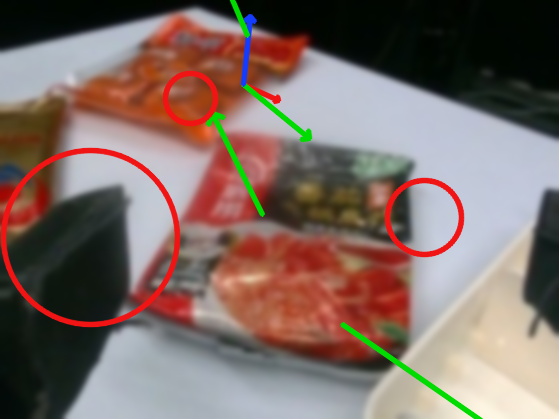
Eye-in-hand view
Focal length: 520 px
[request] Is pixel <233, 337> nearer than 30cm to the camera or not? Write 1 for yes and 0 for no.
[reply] 1
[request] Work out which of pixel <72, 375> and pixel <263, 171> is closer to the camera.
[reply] Pixel <72, 375>
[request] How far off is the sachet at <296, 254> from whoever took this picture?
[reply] About 28.5cm
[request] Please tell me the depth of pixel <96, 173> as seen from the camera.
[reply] About 39.3cm
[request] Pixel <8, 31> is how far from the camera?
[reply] About 115.1cm
